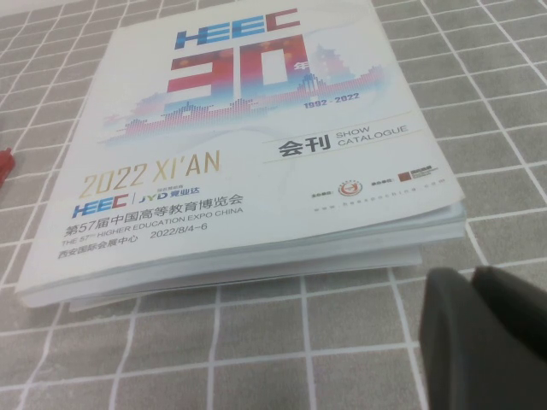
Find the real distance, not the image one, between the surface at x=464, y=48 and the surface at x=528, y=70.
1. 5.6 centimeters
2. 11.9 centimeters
1.
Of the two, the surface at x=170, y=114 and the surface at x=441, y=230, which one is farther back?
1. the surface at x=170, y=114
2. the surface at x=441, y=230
1.
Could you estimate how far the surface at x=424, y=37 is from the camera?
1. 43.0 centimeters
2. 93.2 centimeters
1.
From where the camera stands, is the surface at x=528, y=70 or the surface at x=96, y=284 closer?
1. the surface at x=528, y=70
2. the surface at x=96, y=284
2.
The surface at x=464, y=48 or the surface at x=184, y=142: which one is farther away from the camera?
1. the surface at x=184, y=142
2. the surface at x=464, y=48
2.
